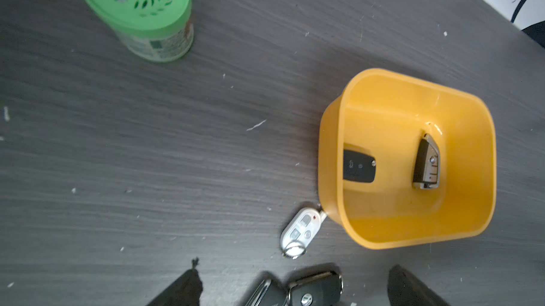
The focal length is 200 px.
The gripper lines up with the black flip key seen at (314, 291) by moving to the right.
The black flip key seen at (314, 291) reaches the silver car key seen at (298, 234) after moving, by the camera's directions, 0.7 inches to the left, 2.3 inches up and 0.1 inches back.
